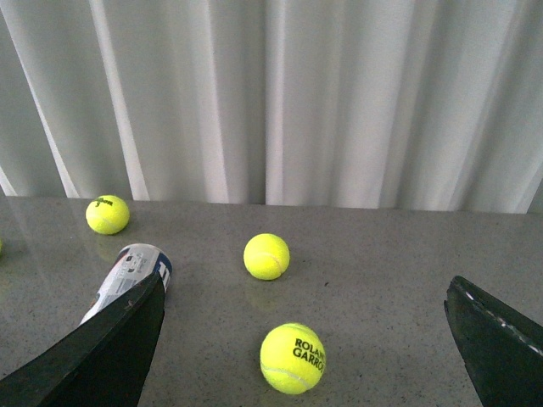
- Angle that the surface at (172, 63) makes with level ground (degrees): 82
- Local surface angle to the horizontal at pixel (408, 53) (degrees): 89
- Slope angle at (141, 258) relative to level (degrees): 10
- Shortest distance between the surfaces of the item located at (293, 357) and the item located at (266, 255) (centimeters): 13
